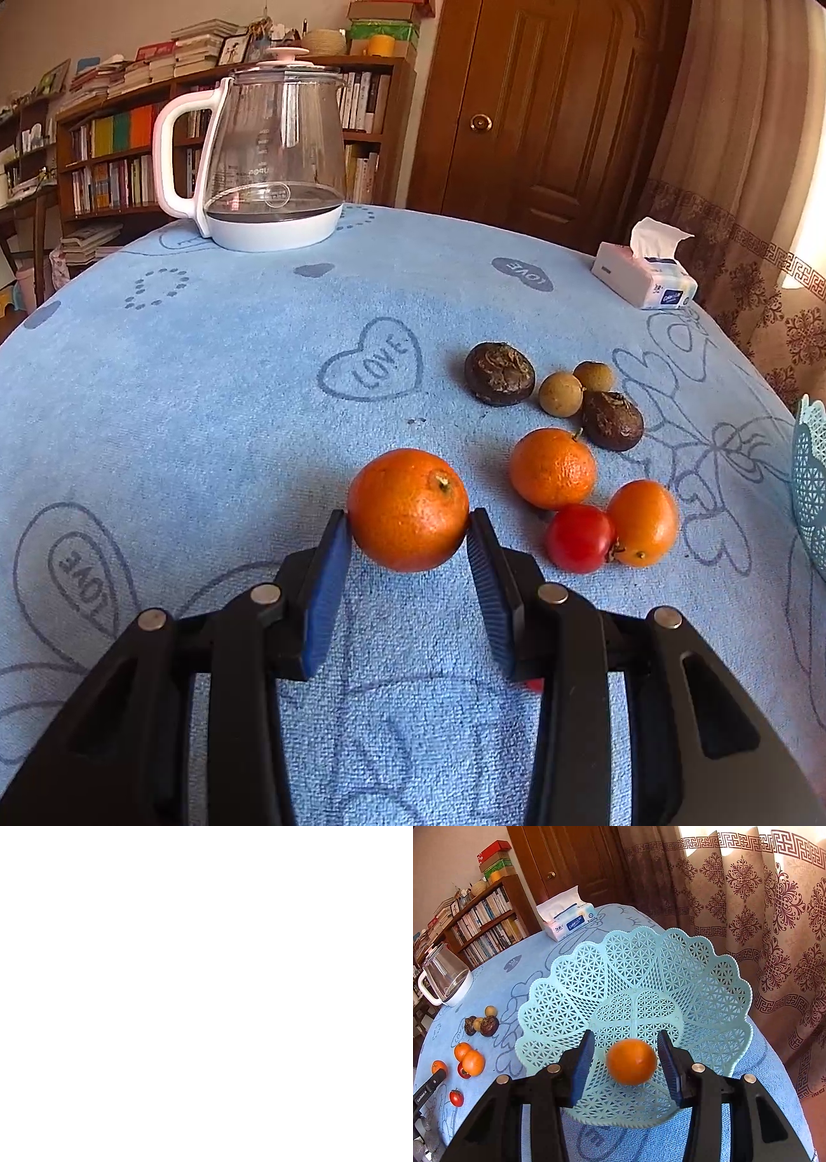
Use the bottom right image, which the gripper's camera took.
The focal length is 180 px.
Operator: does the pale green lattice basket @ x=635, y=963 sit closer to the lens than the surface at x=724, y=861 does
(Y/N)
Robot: Y
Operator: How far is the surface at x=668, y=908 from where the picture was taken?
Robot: ~93.8 centimeters
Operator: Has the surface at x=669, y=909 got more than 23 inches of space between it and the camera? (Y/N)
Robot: Y
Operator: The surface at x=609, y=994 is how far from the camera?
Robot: ~22.8 centimeters
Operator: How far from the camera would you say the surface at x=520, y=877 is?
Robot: ~101.3 centimeters
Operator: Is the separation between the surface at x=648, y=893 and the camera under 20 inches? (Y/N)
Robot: N
